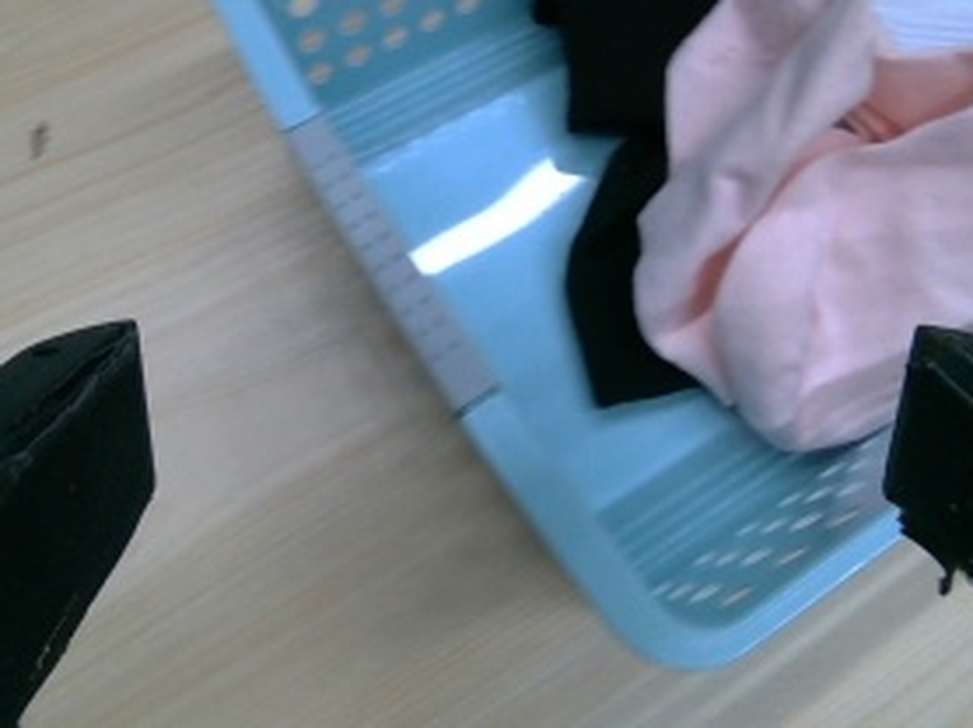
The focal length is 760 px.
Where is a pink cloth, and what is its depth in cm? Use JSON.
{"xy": [838, 218], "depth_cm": 21.7}
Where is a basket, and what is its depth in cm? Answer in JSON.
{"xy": [708, 530], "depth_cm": 22.4}
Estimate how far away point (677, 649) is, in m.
0.140
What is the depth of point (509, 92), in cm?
28.2
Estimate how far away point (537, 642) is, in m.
0.217
